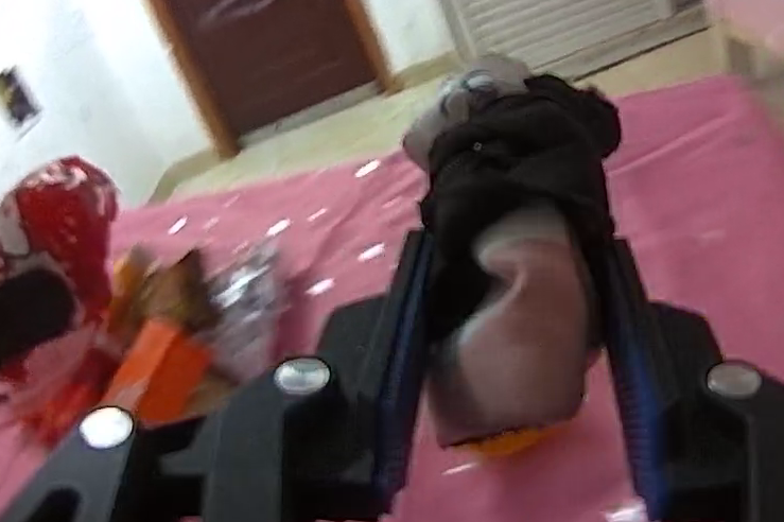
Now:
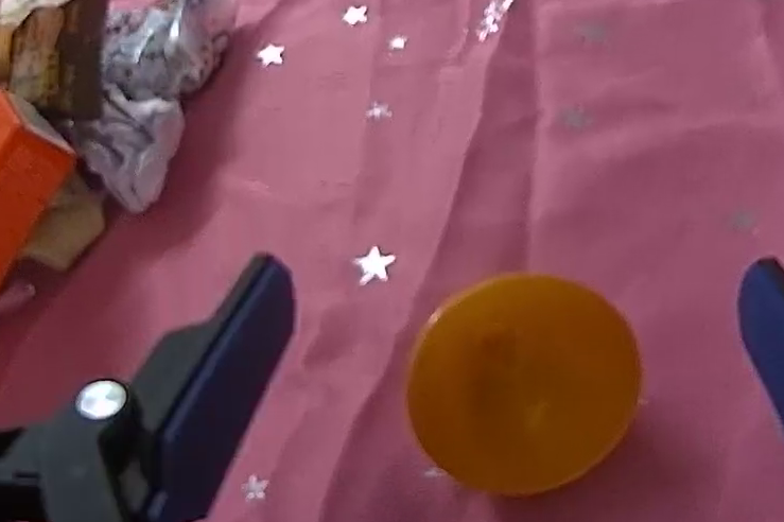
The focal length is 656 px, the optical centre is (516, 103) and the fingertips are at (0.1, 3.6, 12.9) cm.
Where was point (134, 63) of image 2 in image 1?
[233, 300]
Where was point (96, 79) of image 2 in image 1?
[213, 309]
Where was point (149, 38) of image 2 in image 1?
[239, 289]
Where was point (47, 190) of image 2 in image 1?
[194, 376]
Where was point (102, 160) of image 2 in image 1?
[226, 356]
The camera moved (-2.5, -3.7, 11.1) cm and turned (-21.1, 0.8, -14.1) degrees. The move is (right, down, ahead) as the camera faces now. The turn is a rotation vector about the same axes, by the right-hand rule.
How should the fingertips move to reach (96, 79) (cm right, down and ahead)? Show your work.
Match in image 1: (213, 309)
Lens distortion: too large to triangulate
Estimated depth ≈ 16.5 cm
Right of the camera ≈ -12.5 cm
Down from the camera ≈ -0.7 cm
From the fingertips = (right, down, depth) − fingertips = (-12.5, -0.7, 16.5) − (0.1, 3.6, 12.9) = (-12.6, -4.3, 3.6) cm
Between the fingers? no
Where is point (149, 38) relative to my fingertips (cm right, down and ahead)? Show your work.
Match in image 1: (239, 289)
Lens distortion: significant, but it mostly cancels in the depth
Without the rotation = (239, 289) rotated by (21.1, -0.8, 14.1) degrees = (226, -28)
Shift in x = 226 − 149 = 77 px
Pixels from centre = 226 − 516 = -290 px
Depth = (focal length × move right − pixels from centre × move ahead) ÷ shift = (656 × (-2.5) − (-290) × 11.1) ÷ 77 = (-1640 − (-3219)) ÷ 77 = 1579 ÷ 77 = 20.5 cm
Right of the camera ≈ -13.0 cm
Down from the camera ≈ -2.3 cm
From the fingertips = (right, down, depth) − fingertips = (-13.0, -2.3, 20.5) − (0.1, 3.6, 12.9) = (-13.1, -5.9, 7.6) cm
Between the fingers? no
